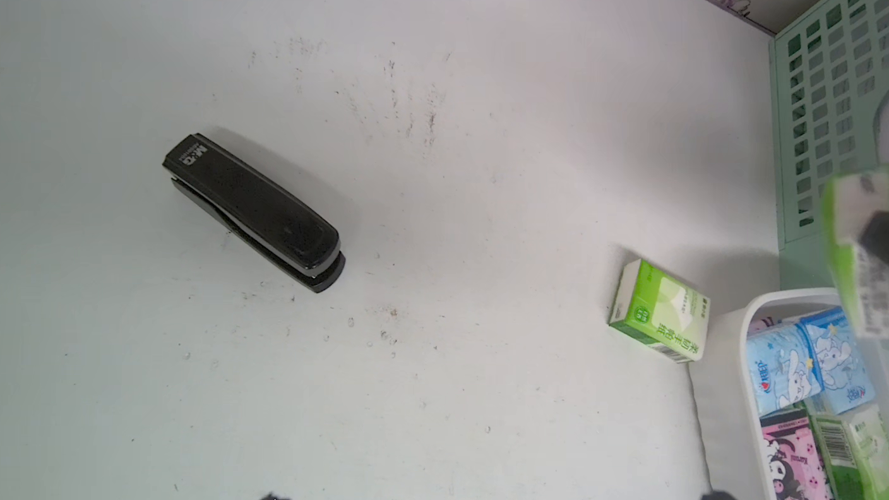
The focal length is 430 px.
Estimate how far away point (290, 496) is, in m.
0.244
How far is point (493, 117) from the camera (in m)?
0.350
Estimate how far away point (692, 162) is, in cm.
42.3
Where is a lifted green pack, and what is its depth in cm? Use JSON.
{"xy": [876, 299], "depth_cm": 19.7}
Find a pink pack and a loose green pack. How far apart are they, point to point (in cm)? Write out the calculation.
Pink pack: at (794, 476), depth ≈ 30.0 cm
Loose green pack: at (660, 310), depth ≈ 33.0 cm
Offset across the image ≈ 13.6 cm
Depth offset = 33.0 − 30.0 = 3.0 cm
Distance = √(offset across the image² + depth offset²) = √(13.6² + 3.0²) = 13.9 cm
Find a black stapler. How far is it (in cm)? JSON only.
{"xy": [255, 214], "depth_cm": 23.4}
